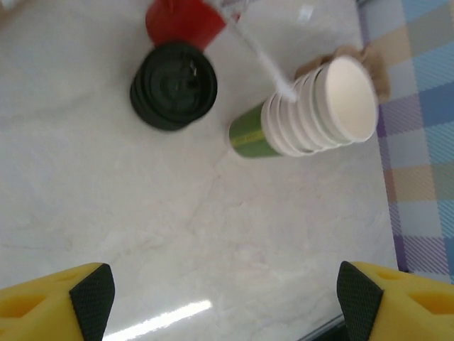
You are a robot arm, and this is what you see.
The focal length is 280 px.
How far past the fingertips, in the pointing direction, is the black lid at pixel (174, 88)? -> 26.4 centimeters
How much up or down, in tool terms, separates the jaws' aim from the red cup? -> Up 8.7 centimeters
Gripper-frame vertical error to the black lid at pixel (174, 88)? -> Up 1.7 centimeters
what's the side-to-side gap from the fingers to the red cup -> Left 3.8 centimeters
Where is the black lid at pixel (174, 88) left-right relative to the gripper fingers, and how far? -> Left 5.7 centimeters
